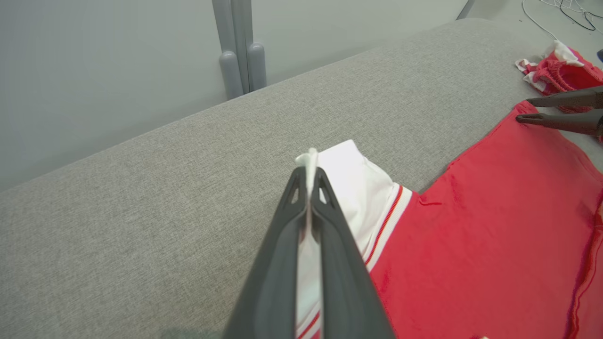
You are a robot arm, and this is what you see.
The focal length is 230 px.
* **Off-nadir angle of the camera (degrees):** 33
